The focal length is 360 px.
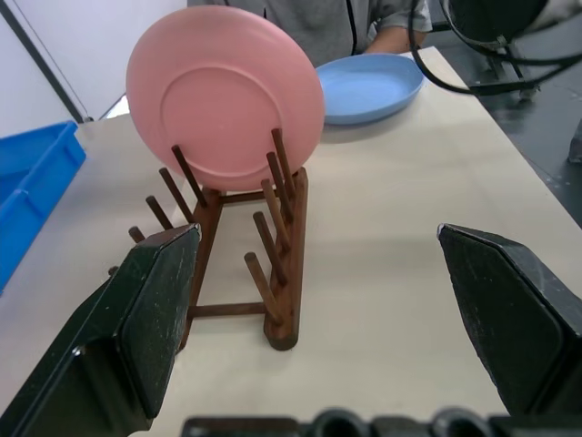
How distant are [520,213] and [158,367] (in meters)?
0.33

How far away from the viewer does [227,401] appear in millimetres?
243

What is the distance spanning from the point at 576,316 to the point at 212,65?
0.29 meters

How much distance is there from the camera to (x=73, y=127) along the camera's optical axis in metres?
0.55

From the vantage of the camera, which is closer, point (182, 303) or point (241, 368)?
point (182, 303)

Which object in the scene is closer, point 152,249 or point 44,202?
point 152,249

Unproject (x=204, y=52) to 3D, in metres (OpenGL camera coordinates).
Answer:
(-0.068, 0.132, -0.279)

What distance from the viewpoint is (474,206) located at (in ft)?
1.08

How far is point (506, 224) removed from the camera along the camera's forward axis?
12.08 inches

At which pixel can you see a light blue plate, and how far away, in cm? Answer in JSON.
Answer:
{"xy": [368, 84], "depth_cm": 53.9}

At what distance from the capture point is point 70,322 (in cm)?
6.3

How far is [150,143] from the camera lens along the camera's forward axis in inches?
13.81

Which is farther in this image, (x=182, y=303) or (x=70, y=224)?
(x=70, y=224)

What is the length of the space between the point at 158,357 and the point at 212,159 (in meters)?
0.30

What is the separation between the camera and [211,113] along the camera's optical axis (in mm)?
320

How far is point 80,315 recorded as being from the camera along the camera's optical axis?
0.06 m

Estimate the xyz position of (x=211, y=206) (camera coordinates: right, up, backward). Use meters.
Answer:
(-0.083, 0.015, -0.378)
